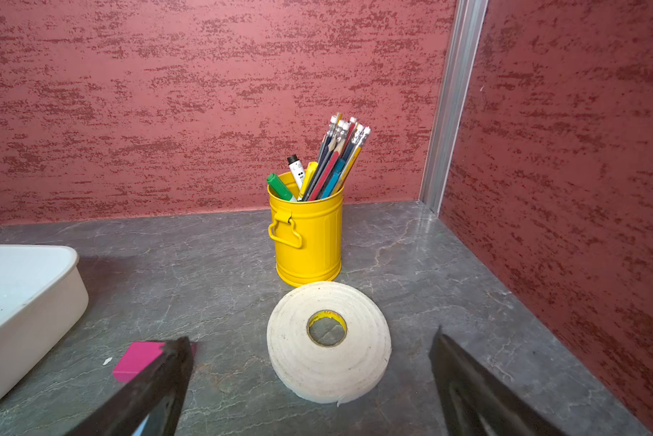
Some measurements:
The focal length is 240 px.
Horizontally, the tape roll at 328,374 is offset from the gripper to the right.
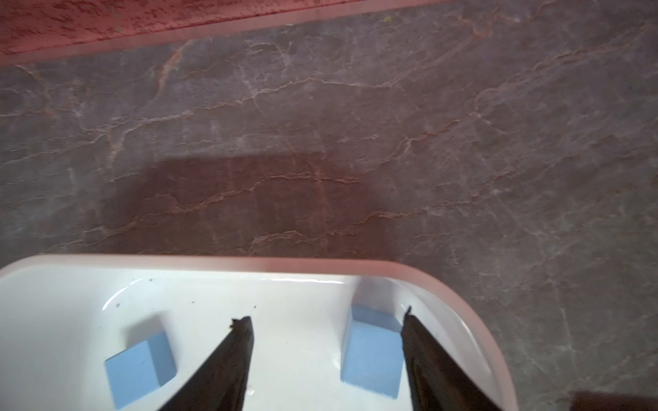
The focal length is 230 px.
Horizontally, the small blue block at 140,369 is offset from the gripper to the left.
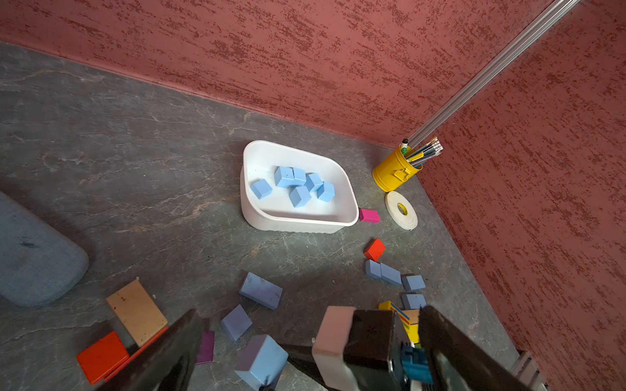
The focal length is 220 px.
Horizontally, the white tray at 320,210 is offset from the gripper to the right.
